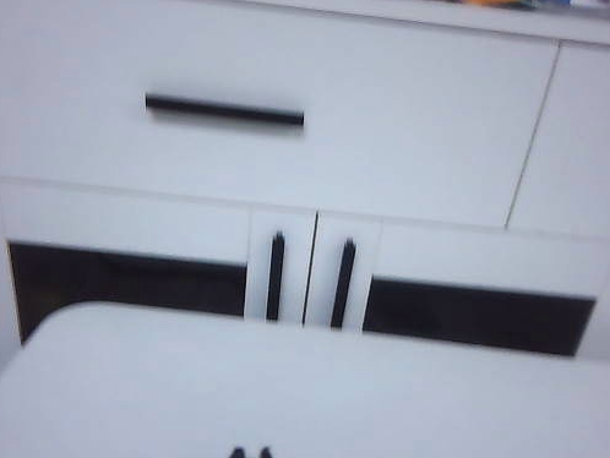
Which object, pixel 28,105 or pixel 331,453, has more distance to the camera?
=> pixel 28,105
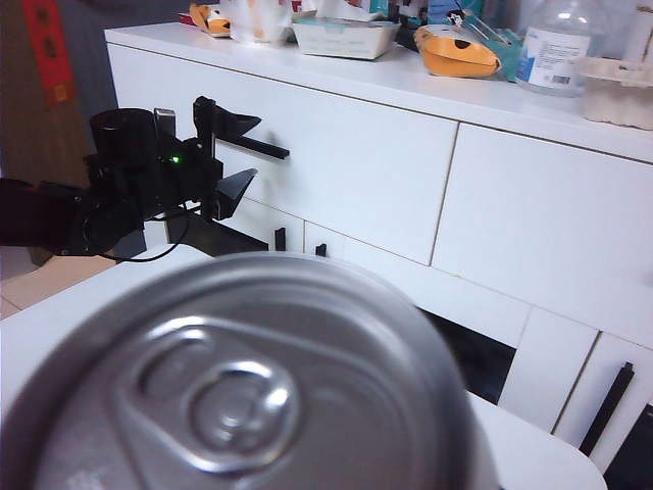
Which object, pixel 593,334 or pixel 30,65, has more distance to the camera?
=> pixel 30,65
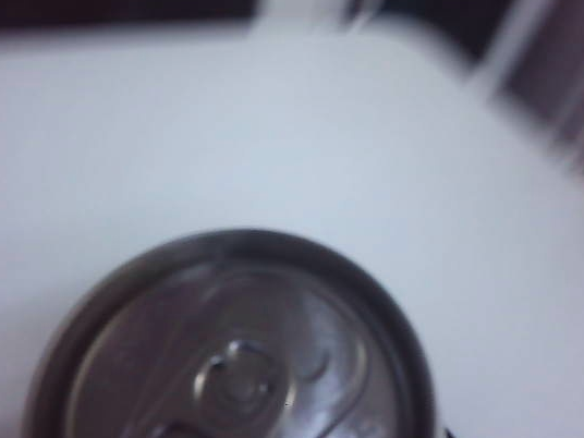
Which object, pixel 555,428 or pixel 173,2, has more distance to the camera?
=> pixel 173,2
